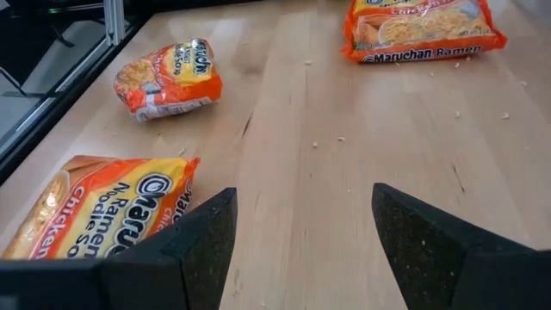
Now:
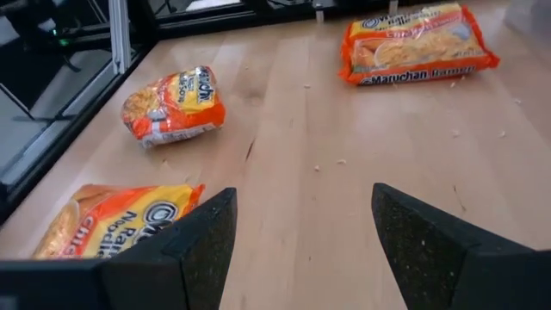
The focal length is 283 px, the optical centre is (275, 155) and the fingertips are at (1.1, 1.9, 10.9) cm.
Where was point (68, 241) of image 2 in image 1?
[58, 211]
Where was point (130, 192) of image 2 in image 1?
[122, 164]
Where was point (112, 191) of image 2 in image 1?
[103, 163]
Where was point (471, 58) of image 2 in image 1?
[477, 38]
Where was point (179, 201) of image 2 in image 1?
[173, 173]
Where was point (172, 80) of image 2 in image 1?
[168, 52]
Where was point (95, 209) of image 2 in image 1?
[87, 180]
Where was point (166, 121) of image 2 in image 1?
[161, 94]
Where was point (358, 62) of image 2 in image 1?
[361, 39]
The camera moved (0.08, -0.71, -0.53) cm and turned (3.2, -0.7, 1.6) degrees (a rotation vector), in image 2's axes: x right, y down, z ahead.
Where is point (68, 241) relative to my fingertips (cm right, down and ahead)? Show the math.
Same point in image 1: (58, 211)
Lens distortion: small
Without the rotation = (58, 211) rotated by (-3.2, 0.7, -1.6) degrees = (62, 233)
Disparity in y = 233 - 241 = -8 px, too small to triangulate
Depth ~ 17.9 cm
Right of the camera ~ -13.3 cm
Down from the camera ~ 5.6 cm
From the fingertips = (right, down, depth) - fingertips = (-13.3, 5.6, 17.9) - (1.1, 1.9, 10.9) = (-14.4, 3.7, 7.0) cm
Would the fingertips close on that exact spot? no
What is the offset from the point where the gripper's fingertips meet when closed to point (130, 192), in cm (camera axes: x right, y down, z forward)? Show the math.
Same point in image 1: (122, 164)
Lens distortion: small
Without the rotation = (122, 164) rotated by (-3.2, 0.7, -1.6) degrees = (126, 184)
Disparity in y = 184 - 192 = -8 px, too small to triangulate
Depth ~ 20.4 cm
Right of the camera ~ -10.6 cm
Down from the camera ~ 2.7 cm
From the fingertips = (right, down, depth) - fingertips = (-10.6, 2.7, 20.4) - (1.1, 1.9, 10.9) = (-11.7, 0.8, 9.5) cm
Would the fingertips close on that exact spot? no
